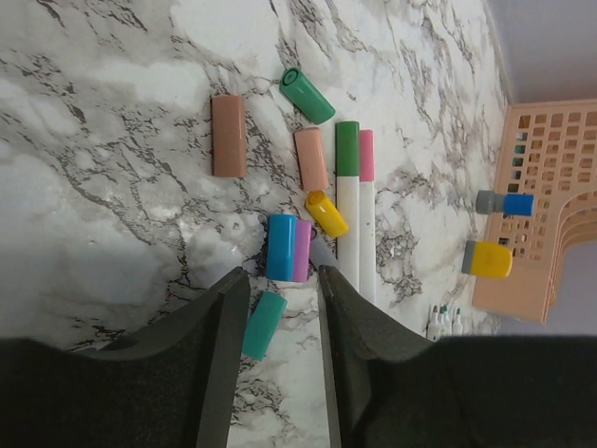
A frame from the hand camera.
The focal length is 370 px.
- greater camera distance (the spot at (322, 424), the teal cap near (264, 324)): the spot at (322, 424)
